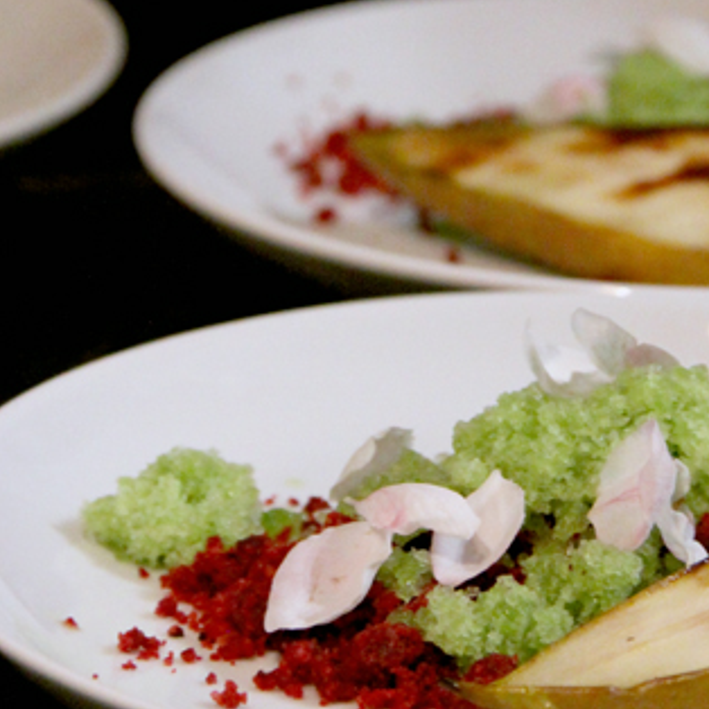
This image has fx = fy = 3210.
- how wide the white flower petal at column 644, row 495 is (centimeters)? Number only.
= 1.6
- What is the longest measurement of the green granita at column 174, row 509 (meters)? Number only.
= 0.029
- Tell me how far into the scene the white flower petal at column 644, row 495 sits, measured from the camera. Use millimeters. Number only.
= 497
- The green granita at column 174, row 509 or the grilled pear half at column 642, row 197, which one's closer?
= green granita
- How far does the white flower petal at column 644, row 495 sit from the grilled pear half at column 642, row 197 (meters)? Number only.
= 0.152
